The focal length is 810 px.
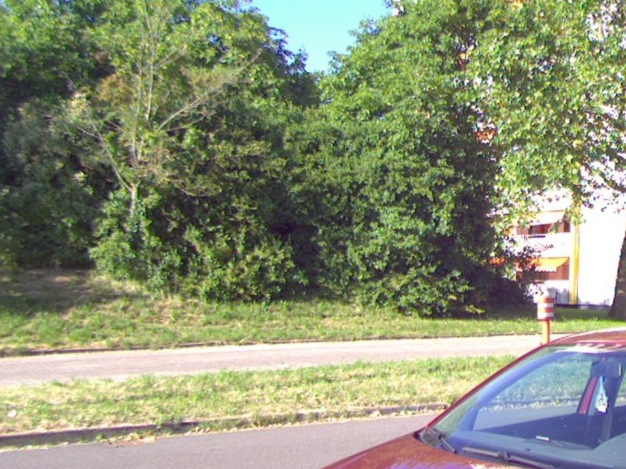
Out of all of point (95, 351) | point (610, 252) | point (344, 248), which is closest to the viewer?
point (95, 351)

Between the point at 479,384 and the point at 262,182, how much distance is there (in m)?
18.9

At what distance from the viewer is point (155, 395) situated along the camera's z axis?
11139mm

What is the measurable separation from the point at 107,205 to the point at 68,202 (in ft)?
3.13

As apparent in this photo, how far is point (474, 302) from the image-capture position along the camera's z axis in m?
23.4

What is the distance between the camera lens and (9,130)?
21.5 m

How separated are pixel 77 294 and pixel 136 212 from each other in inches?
94.3

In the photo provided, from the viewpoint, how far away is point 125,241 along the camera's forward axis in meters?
19.9

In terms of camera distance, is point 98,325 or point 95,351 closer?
point 95,351

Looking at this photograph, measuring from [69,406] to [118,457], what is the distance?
6.81ft

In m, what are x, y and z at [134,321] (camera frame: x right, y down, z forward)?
(-3.71, 1.83, 18.32)

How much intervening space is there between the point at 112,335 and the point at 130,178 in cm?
454

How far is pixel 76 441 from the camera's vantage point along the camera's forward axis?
952cm

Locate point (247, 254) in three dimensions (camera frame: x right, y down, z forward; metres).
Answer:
(-1.54, 0.52, 20.91)

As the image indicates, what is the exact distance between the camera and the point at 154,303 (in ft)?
64.0

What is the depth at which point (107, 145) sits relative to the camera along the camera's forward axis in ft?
67.9

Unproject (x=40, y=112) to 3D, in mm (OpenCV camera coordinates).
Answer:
(-6877, -2993, 23326)

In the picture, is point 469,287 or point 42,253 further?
point 469,287

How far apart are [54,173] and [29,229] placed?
5.24ft

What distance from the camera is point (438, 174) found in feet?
74.5

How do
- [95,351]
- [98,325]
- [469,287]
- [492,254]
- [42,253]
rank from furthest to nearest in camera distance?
[492,254] > [469,287] > [42,253] > [98,325] > [95,351]

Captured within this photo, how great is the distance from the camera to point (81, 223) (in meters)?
21.2

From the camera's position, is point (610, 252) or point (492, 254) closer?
point (492, 254)
